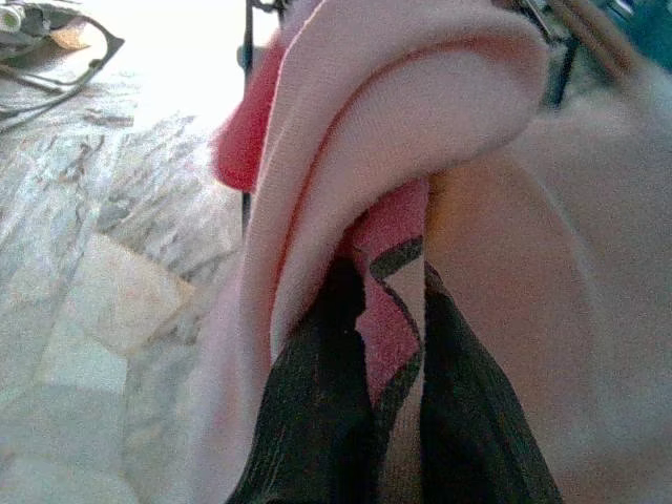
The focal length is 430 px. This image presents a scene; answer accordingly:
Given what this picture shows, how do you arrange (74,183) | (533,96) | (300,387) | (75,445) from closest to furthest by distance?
1. (300,387)
2. (533,96)
3. (75,445)
4. (74,183)

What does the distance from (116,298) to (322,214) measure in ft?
3.019

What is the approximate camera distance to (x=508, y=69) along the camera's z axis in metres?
0.077

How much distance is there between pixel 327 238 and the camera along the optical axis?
2.74 inches

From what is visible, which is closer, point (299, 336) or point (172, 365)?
point (299, 336)

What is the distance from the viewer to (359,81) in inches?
2.71

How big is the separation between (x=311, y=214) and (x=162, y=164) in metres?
1.215

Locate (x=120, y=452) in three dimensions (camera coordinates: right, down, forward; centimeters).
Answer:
(-34.5, 32.6, 68.0)

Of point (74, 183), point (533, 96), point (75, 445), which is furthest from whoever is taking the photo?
point (74, 183)

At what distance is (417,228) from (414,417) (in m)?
0.027

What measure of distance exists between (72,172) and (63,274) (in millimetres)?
358

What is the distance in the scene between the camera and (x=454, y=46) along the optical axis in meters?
0.072

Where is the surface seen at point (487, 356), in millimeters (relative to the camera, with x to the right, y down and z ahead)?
(23, 16, 63)

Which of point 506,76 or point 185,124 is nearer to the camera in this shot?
point 506,76

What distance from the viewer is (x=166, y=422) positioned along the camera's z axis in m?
0.715

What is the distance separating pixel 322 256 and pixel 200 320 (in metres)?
0.831

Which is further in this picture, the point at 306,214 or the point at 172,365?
the point at 172,365

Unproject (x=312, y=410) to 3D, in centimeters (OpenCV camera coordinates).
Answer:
(-0.3, 2.1, 5.5)

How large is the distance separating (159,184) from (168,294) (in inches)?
14.50

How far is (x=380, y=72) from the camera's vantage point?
0.228ft

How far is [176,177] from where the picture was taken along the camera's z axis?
1133 mm

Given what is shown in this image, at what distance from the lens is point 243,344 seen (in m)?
0.085

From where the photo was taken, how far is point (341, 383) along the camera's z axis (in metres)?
0.059
